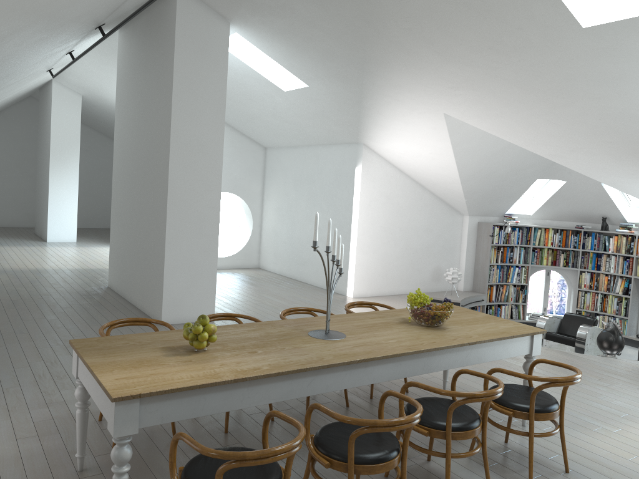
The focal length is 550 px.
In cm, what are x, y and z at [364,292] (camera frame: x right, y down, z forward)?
(78, 119, 952)

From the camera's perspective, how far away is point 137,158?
7.81m

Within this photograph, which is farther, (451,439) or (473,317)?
(473,317)

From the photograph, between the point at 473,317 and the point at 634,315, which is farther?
the point at 634,315

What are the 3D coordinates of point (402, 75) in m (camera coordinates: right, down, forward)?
(0.98, -1.74, 6.49)

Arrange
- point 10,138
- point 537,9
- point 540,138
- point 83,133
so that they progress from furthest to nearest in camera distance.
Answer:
point 83,133 → point 10,138 → point 540,138 → point 537,9

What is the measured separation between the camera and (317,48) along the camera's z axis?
22.0ft

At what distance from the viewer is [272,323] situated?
4064 mm

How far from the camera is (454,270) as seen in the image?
1002 centimetres

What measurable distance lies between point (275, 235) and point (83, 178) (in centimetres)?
986

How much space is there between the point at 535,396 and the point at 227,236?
16114 mm

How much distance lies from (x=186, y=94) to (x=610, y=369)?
5.88 metres

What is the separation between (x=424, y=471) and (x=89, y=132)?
17.5 meters

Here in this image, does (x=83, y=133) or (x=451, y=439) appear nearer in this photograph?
(x=451, y=439)

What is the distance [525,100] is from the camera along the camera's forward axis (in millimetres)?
5927

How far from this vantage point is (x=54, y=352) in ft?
18.2

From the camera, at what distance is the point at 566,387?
3.73 m

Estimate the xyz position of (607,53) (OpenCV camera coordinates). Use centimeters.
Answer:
(245, -144, 470)

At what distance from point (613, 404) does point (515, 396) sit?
2.00 m

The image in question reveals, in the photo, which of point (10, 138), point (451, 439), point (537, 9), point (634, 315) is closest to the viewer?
point (451, 439)

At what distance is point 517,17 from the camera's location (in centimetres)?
474

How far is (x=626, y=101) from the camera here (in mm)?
5244

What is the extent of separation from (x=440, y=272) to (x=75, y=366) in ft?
26.8
